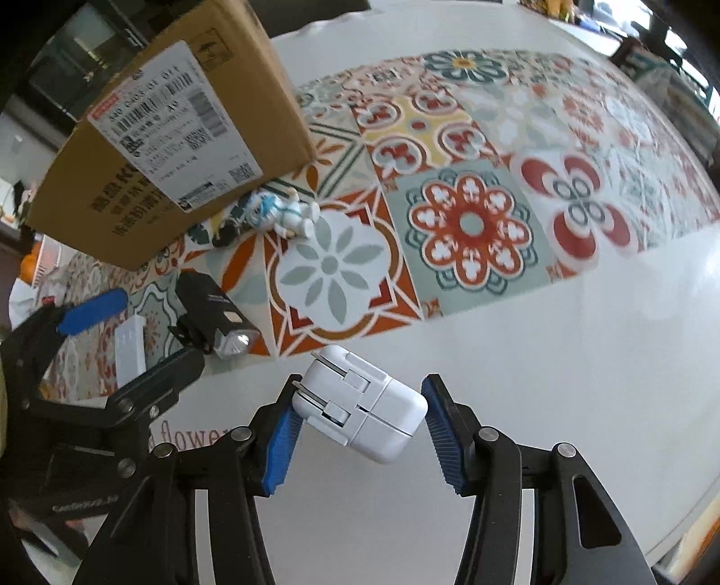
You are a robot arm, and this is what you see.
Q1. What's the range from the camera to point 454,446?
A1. 2.8 inches

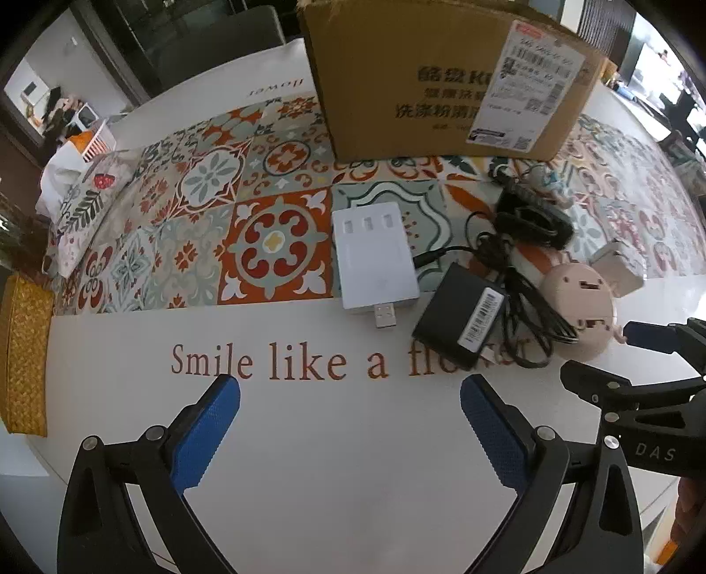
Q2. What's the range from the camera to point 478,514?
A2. 5.1 inches

